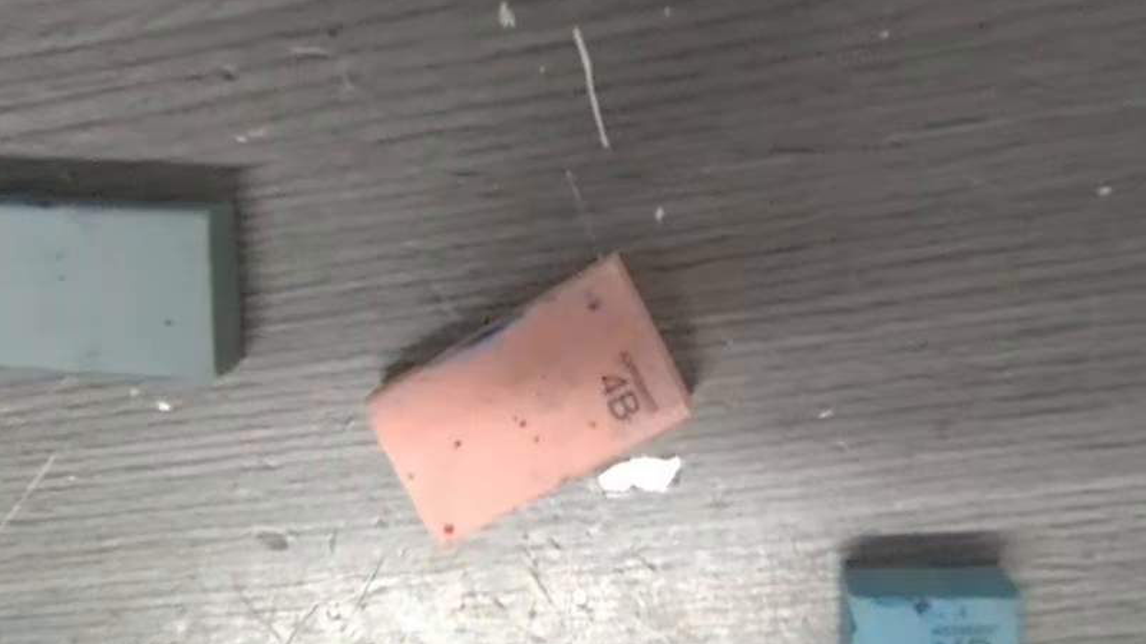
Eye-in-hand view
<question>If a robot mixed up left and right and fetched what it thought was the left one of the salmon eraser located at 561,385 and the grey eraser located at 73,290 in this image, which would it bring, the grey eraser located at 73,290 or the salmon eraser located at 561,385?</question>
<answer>the salmon eraser</answer>
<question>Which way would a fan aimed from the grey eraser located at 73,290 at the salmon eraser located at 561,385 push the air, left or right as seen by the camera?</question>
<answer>right</answer>
